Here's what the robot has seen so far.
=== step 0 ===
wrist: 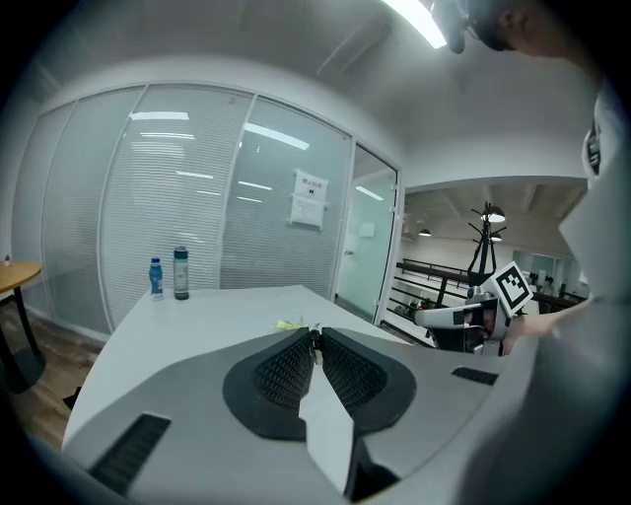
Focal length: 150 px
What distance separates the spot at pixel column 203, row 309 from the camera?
55 cm
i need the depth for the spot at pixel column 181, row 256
56 cm
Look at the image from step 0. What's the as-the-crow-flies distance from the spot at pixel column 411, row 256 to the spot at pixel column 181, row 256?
680 cm
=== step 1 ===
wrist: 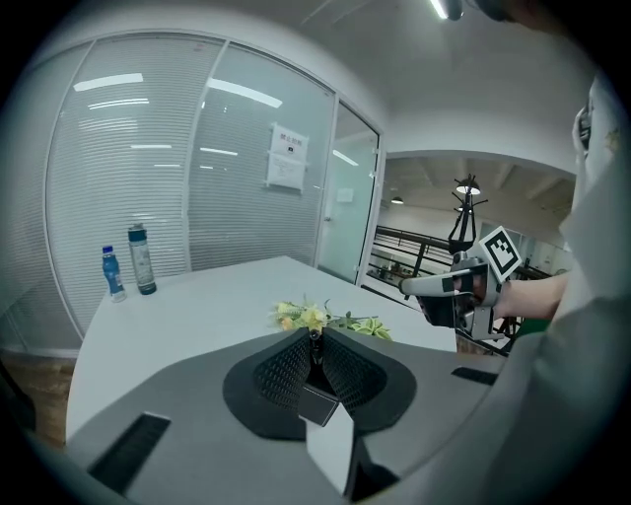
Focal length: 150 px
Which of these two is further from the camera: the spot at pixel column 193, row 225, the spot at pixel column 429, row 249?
the spot at pixel column 429, row 249
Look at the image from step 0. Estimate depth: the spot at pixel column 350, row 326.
62 cm
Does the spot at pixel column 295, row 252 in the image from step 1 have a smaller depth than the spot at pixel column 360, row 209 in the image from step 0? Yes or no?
yes
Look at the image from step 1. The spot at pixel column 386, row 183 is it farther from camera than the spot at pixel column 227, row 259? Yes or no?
yes
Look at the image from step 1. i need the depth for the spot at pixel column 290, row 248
130 cm
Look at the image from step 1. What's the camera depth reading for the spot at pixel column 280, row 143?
96 cm
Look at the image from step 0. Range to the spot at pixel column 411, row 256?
555 cm
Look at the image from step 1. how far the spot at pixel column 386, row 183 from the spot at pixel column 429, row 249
394 cm
